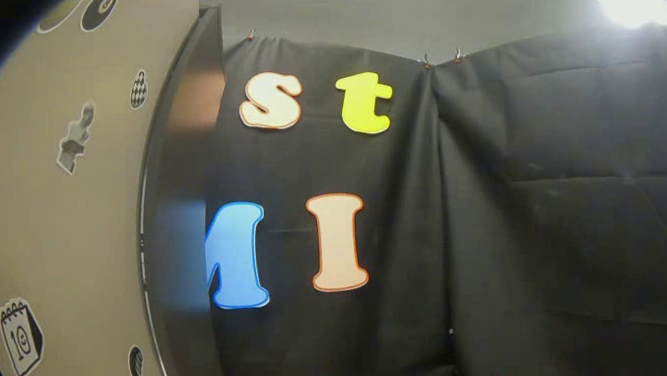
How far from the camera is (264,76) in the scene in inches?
35.19

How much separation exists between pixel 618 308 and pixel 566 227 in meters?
0.249

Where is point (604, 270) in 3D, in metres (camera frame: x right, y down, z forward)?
(0.572, 0.173, 0.467)

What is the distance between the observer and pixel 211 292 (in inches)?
27.09

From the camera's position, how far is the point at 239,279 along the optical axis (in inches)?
28.36

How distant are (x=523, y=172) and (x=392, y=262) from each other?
0.452 metres

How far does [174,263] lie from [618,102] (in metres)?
0.981

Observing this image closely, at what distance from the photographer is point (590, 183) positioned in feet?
1.801

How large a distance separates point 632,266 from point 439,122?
0.742m

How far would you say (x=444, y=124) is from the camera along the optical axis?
3.129ft

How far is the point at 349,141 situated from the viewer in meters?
0.927

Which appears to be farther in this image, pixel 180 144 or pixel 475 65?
pixel 475 65

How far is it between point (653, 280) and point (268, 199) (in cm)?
93.5

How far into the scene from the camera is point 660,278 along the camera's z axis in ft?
1.166

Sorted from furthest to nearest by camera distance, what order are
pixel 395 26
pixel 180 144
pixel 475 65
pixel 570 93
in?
pixel 395 26, pixel 475 65, pixel 570 93, pixel 180 144

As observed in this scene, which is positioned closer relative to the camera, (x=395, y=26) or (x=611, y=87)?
(x=611, y=87)

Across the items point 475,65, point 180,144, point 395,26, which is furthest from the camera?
point 395,26

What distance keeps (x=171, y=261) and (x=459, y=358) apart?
29.39 inches

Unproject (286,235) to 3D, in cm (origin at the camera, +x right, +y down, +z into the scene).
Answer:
(-12.2, 13.1, 79.2)

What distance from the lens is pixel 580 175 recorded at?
0.573 meters

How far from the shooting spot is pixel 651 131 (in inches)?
17.48

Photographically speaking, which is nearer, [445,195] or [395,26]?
[445,195]

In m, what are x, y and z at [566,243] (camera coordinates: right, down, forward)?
(0.519, 0.119, 0.560)
